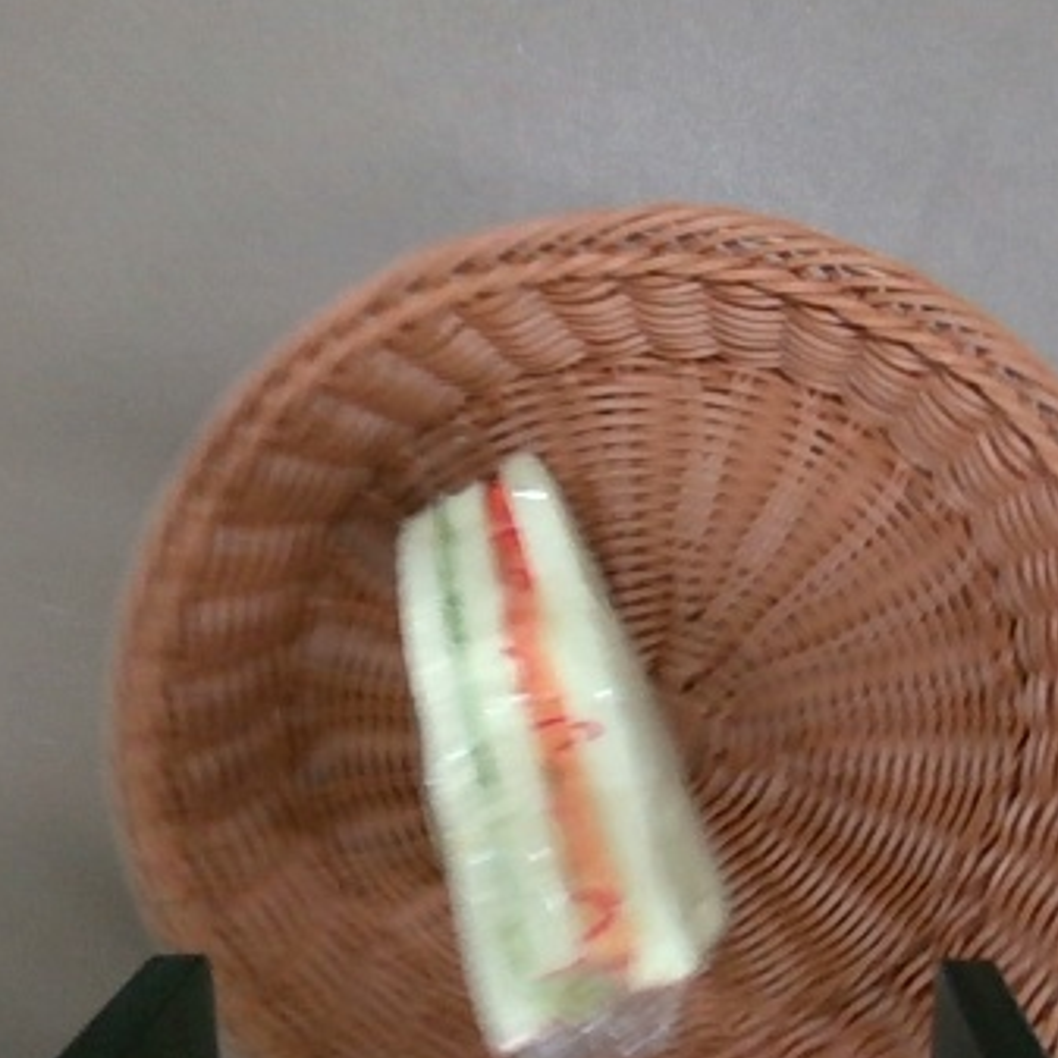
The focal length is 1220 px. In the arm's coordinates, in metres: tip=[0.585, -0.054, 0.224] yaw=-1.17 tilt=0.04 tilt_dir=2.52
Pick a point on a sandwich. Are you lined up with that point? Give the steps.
Sandwich: pixel (547, 755)
Where the gripper would land: (640, 697)
Gap right in the image: about -0.021 m
Gap up in the image: about -0.009 m
Image right, in the arm's axes = (cos(yaw), sin(yaw)) = (cos(-1.17), sin(-1.17)) = (0.390, -0.921)
Image up, in the arm's axes = (-sin(yaw), cos(yaw)) = (0.921, 0.390)
Move = gap right * image right + gap up * image up = -0.021 * (0.390, -0.921) + (-0.009) * (0.921, 0.390) = (-0.016, 0.016) m
Goal = tip + move = (0.585, -0.054) + (-0.016, 0.016) = (0.569, -0.038) m
Distance to move = sqrt((-0.016)^2 + 0.016^2) = 0.023 m
Lined up (within 0.02 m)? 0.023 >= 0.02, so no
